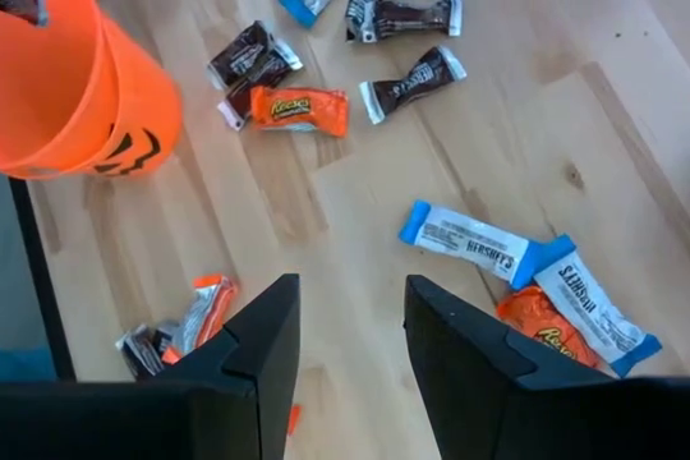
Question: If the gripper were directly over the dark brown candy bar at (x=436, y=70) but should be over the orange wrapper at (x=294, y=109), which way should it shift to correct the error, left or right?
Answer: left

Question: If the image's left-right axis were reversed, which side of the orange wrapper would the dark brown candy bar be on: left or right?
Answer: left

